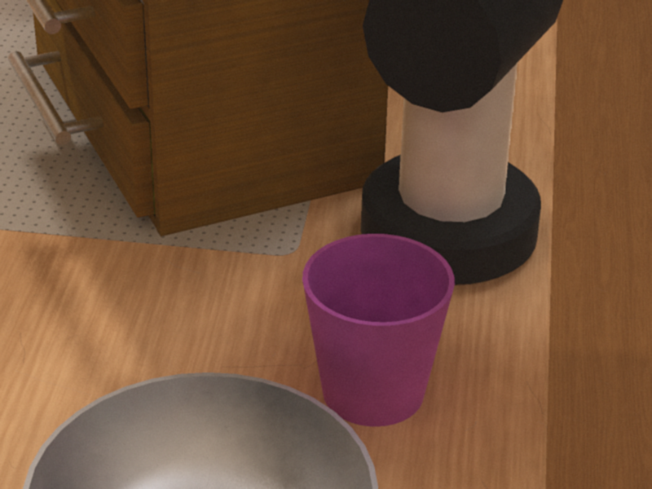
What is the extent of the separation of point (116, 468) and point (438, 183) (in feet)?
0.929

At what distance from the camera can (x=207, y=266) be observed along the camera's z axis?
1.036 meters

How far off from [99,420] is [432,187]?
275mm

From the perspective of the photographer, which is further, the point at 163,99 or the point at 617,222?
the point at 617,222

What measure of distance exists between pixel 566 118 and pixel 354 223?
1392 millimetres

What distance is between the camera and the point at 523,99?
1.216 metres

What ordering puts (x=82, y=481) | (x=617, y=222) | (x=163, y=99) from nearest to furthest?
(x=82, y=481) < (x=163, y=99) < (x=617, y=222)

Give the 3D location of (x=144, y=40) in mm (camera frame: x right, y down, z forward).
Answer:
(-112, -127, 991)

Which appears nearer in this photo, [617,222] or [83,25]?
[83,25]

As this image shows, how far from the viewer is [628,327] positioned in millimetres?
2009

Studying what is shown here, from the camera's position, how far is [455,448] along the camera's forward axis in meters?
0.902

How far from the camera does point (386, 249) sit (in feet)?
3.035

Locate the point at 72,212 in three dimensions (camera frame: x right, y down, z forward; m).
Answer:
(-0.172, -0.022, 1.083)

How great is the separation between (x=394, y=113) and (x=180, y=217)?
0.215 m

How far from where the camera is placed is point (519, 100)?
1214 millimetres

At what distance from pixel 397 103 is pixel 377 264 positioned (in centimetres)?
30.2

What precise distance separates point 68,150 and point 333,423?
0.384 m

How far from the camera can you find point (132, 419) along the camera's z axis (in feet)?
2.861

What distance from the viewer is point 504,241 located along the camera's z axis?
1.011 meters

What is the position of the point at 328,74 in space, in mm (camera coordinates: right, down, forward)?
(2, -111, 1047)

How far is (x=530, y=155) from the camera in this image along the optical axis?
3.779ft

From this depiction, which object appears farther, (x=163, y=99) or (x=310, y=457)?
(x=163, y=99)

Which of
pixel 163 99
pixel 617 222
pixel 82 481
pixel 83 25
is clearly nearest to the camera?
pixel 82 481
